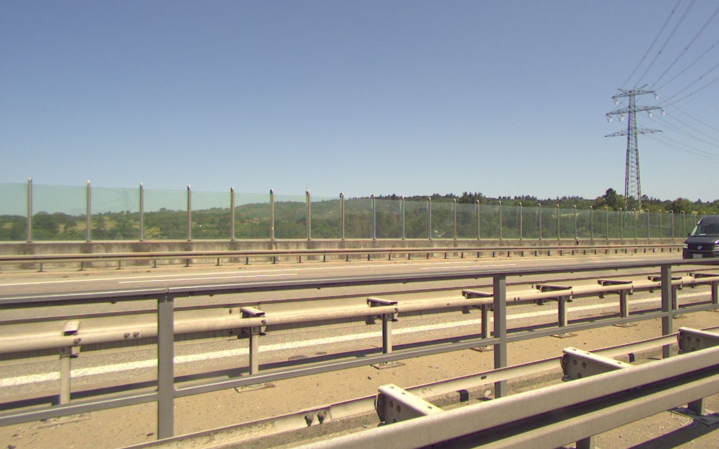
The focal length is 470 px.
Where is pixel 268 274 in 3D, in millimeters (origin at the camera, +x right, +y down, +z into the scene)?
(-3106, 1617, 16214)

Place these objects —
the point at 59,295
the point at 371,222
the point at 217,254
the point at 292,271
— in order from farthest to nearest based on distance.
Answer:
the point at 371,222 → the point at 217,254 → the point at 292,271 → the point at 59,295

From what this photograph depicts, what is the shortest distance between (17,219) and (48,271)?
292 cm

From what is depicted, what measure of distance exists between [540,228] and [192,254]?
2432cm

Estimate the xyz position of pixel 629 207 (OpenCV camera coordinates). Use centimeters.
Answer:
(2331, -139, 3992)

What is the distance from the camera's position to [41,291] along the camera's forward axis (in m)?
11.7

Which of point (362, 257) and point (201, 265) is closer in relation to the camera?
point (201, 265)

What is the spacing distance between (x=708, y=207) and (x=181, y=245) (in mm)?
50392

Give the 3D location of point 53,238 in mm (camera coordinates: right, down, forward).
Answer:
(-12433, 551, 19647)

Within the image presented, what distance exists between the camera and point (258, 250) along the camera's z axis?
73.9ft

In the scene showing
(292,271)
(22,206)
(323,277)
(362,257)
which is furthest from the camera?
(362,257)

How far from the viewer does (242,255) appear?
23.4 meters

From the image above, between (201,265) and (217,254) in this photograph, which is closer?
(201,265)

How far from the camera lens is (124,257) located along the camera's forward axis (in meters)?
20.8

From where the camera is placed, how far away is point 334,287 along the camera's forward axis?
39.5 feet

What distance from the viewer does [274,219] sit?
24.2 meters

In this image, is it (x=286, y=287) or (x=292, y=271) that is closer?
(x=286, y=287)

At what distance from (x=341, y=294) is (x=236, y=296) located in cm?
234

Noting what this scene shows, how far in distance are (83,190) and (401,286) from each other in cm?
1524

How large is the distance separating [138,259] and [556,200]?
28.4 m

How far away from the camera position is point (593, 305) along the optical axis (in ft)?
28.4

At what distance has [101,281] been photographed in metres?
14.1

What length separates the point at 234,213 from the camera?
76.1ft
